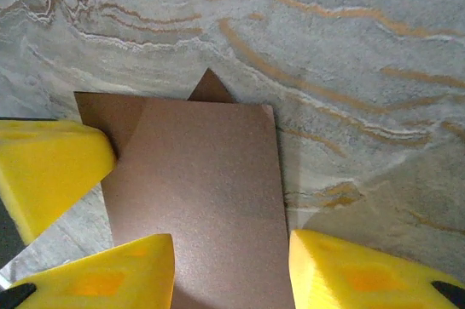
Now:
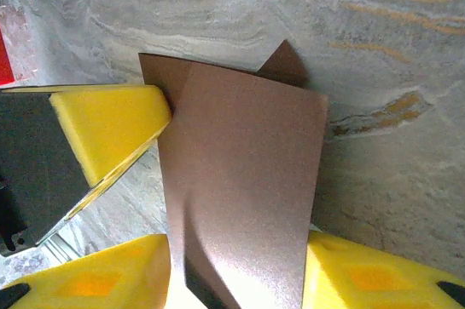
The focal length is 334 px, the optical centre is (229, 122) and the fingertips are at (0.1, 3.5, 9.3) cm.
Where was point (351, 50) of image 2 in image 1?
[296, 137]
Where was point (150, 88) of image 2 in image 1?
[92, 131]
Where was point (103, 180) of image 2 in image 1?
[41, 234]
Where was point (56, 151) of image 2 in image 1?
out of view
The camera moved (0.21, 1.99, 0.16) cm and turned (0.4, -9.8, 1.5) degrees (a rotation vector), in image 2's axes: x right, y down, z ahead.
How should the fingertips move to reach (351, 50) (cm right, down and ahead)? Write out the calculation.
Same point in image 1: (296, 137)
Lens distortion: small
Corrected for the turn = (296, 137) rotated by (-0.4, 9.8, -1.5) degrees = (359, 138)
Parallax in y = 138 - 50 = 88 px
Pixels from centre = 138 - 122 = 16 px
Depth = (focal length · move down - pixels from centre · move ahead) / parallax = (334 · 1.99 - 16 · 0.16) / 88 = (664.66 - 2.56) / 88 = 662.1 / 88 = 7.5 cm
Right of the camera = (x - centre x) · depth / focal length = (351 - 229) · 7.5 / 334 = 2.7 cm
Down from the camera = (y - centre y) · depth / focal length = (50 - 122) · 7.5 / 334 = -1.6 cm
Offset = (right, down, depth) - fingertips = (2.7, -1.6, 7.5) - (0.1, 3.5, 9.3) = (2.6, -5.1, -1.8) cm
Between the fingers? no
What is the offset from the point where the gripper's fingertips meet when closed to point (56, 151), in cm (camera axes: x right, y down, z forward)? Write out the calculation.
Same point in image 1: out of view, so can't triangulate
Depth ≈ 11.1 cm
Right of the camera = (x - centre x) · depth / focal length = (56 - 229) · 11.1 / 334 = -5.7 cm
Down from the camera = (y - centre y) · depth / focal length = (151 - 122) · 11.1 / 334 = 1.0 cm
Offset = (right, down, depth) - fingertips = (-5.7, 1.0, 11.1) - (0.1, 3.5, 9.3) = (-5.8, -2.5, 1.8) cm
Between the fingers? no
